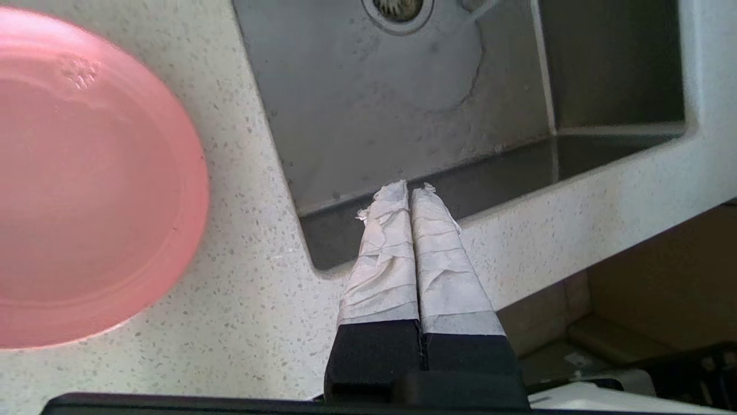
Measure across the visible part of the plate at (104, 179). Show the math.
True size: about 17.9 cm
Endpoints: (104, 39), (104, 331)
Apparent size = 331 - 39 = 292 px
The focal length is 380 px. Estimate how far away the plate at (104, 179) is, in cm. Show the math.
Depth = focal length * true size / apparent size = 380 * 17.9 / 292 = 23.3 cm
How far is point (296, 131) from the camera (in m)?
0.512
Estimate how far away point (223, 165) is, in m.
0.279
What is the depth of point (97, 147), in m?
0.246
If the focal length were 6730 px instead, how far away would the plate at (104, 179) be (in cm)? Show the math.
Depth = focal length * true size / apparent size = 6730 * 17.9 / 292 = 412.6 cm
